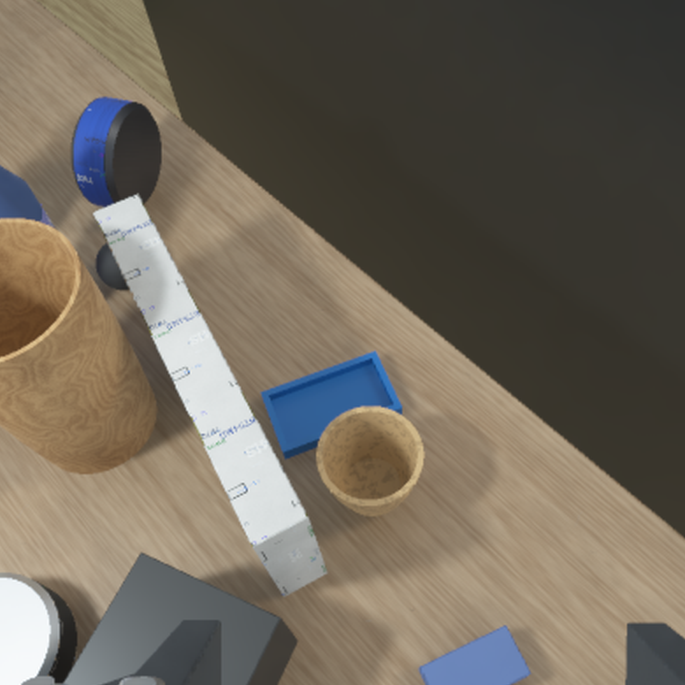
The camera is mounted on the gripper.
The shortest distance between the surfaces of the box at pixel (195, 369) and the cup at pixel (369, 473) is 2.1 cm.
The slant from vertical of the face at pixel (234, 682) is 89°.
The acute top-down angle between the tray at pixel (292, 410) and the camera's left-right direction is 21°.
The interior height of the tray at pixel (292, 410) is 0.8 cm.
